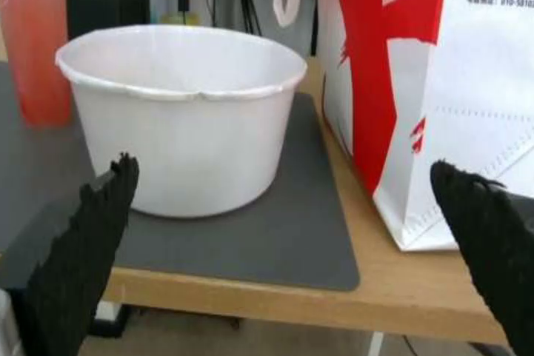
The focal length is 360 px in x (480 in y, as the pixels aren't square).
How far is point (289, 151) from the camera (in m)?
0.448
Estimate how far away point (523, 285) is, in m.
0.086
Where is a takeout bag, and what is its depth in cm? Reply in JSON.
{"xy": [494, 67], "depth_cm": 25.6}
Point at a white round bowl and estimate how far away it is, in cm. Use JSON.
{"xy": [183, 120], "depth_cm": 26.6}
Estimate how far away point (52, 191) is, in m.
0.337
